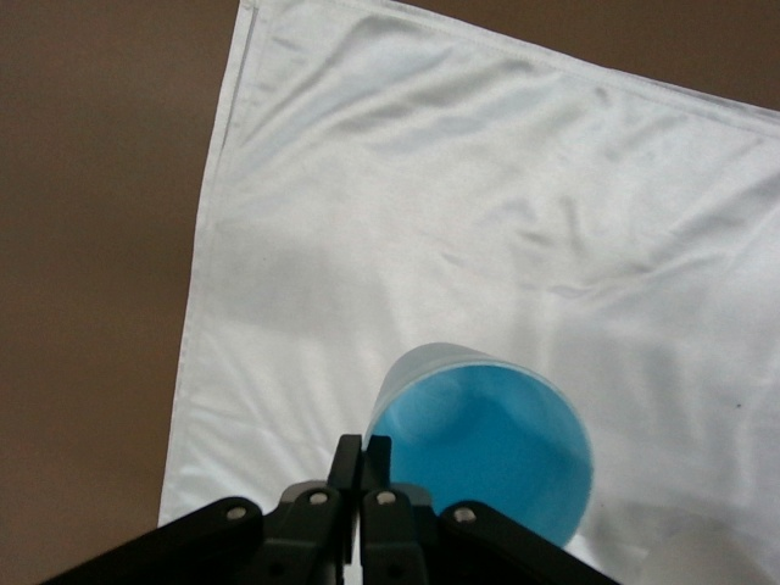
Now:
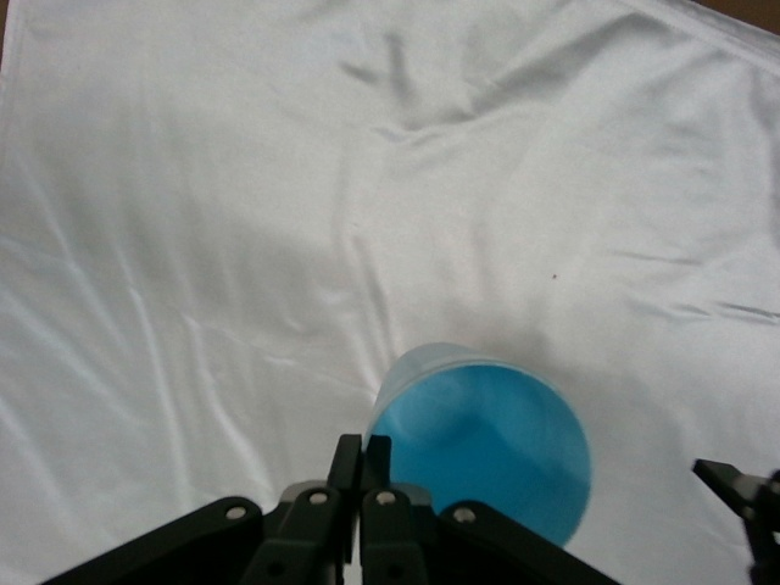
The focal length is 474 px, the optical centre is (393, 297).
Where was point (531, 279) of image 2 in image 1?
[714, 409]
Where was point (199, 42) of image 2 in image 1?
[377, 224]
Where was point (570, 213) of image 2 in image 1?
[753, 346]
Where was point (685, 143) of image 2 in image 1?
out of view
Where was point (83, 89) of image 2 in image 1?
[269, 276]
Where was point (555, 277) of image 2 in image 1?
[738, 405]
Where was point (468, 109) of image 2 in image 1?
[645, 259]
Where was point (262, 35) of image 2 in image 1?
[438, 212]
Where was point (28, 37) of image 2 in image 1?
[220, 237]
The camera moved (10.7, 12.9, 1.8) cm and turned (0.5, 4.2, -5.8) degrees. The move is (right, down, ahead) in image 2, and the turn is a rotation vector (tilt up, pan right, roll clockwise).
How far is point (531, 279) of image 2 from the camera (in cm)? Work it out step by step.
Same point in image 1: (714, 409)
Lens distortion: small
Corrected for the turn = (714, 409) rotated by (-0.5, -4.2, 5.8) degrees = (654, 437)
Parallax in y = 437 − 279 = 158 px
Pixels from centre = 437 − 297 = 140 px
Depth = (focal length × move down − pixels from centre × move ahead) / parallax = (474 × 12.9 − 140 × 1.8) / 158 = (6114.6 − 252) / 158 = 5862.6 / 158 = 37.1 cm
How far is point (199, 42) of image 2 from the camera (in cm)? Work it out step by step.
Same point in image 1: (377, 224)
Lens distortion: small
Corrected for the turn = (377, 224) rotated by (-0.5, -4.2, 5.8) degrees = (349, 225)
Parallax in y = 225 − 42 = 183 px
Pixels from centre = 225 − 297 = -72 px
Depth = (focal length × move down − pixels from centre × move ahead) / parallax = (474 × 12.9 − (-72) × 1.8) / 183 = (6114.6 − (-129.6)) / 183 = 6244.2 / 183 = 34.1 cm
